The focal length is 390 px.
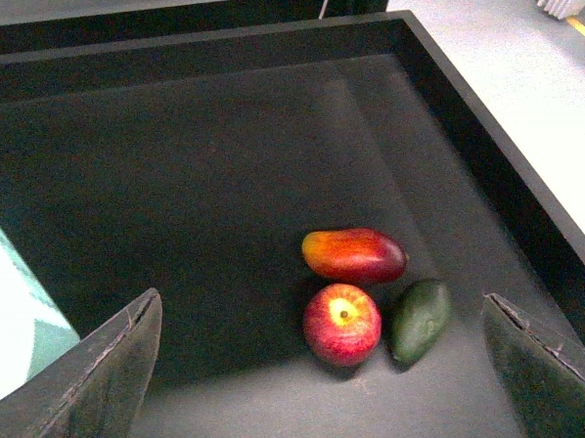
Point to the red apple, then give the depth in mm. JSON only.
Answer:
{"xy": [342, 324], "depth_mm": 388}

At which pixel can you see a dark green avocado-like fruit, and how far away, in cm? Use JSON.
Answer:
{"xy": [417, 320], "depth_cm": 40.8}

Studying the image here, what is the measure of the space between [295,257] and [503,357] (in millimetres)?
408

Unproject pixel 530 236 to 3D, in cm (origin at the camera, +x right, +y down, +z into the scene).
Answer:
(30.7, 2.2, 50.1)

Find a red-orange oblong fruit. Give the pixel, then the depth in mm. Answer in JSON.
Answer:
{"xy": [354, 254], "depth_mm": 454}

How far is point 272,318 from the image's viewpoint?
0.447 metres

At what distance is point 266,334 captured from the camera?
43.6cm

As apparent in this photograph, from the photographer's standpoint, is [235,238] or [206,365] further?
[235,238]

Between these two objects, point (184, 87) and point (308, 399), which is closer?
point (308, 399)

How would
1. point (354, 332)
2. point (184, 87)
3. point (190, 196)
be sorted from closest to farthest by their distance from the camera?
point (354, 332) → point (190, 196) → point (184, 87)

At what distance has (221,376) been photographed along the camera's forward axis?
0.409m

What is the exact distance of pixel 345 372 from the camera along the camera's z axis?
1.363 ft

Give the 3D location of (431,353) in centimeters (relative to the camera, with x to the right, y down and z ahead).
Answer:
(15.4, 14.9, 43.0)

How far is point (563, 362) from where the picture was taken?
74 millimetres

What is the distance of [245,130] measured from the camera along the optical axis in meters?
0.632

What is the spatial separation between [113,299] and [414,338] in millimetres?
342

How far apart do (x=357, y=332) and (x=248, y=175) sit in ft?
0.955

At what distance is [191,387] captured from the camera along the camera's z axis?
0.402 metres

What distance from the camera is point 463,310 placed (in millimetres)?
462

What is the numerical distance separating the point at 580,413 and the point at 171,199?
1.730 feet
